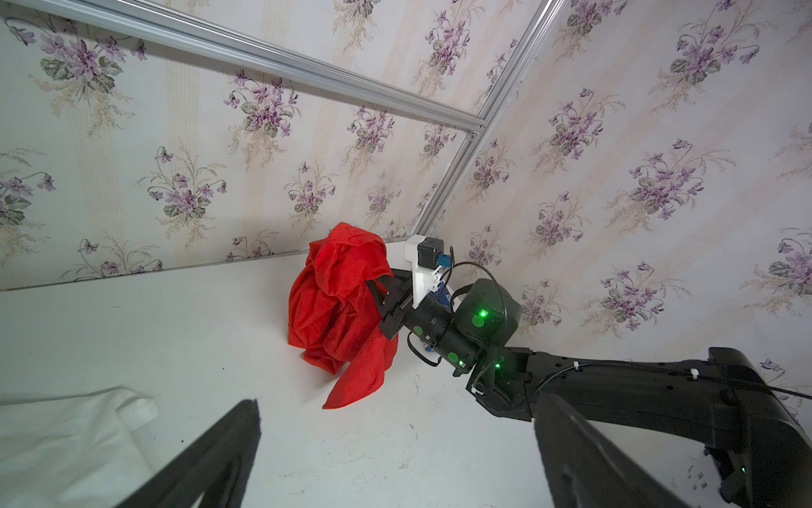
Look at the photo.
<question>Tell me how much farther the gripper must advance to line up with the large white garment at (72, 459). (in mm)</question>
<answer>115</answer>
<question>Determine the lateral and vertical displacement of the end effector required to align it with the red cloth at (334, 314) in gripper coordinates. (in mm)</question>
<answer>left by 101; down by 200</answer>
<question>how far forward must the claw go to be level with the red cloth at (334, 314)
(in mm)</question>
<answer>301</answer>
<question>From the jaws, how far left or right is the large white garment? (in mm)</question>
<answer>left by 337</answer>
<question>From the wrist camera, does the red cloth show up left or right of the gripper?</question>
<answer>left</answer>
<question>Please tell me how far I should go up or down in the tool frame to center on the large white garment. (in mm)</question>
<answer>down by 224</answer>
